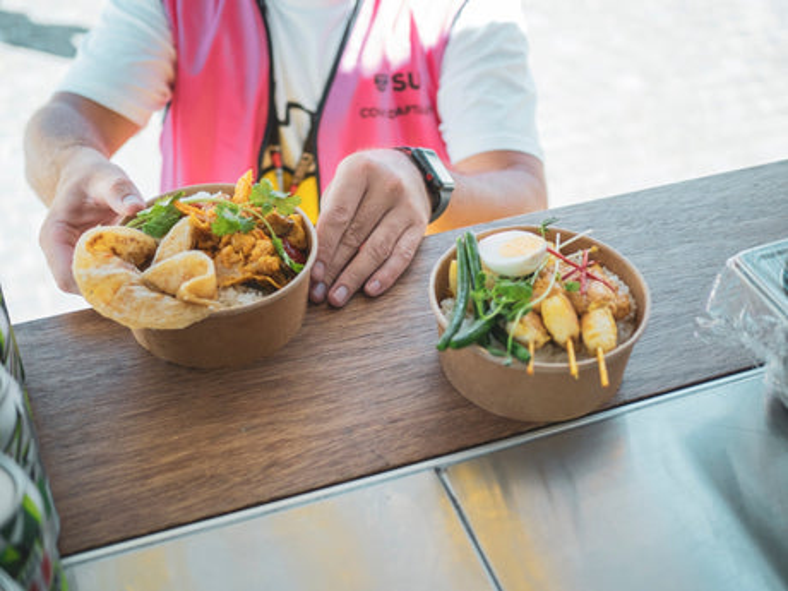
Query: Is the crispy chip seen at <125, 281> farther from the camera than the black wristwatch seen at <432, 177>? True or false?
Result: false
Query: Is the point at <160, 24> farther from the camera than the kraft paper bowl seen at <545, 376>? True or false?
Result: true
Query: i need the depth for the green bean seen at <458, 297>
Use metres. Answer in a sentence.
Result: Measured from the camera, the green bean seen at <458, 297> is 0.579 metres away.
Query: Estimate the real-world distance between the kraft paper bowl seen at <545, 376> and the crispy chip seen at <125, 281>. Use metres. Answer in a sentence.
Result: The distance separating the kraft paper bowl seen at <545, 376> and the crispy chip seen at <125, 281> is roughly 0.262 metres.
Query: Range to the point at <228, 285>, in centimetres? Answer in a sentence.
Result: Along the camera's viewing axis, the point at <228, 285> is 59.0 centimetres out.
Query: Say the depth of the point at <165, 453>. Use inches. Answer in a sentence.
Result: The point at <165, 453> has a depth from the camera of 22.5 inches.
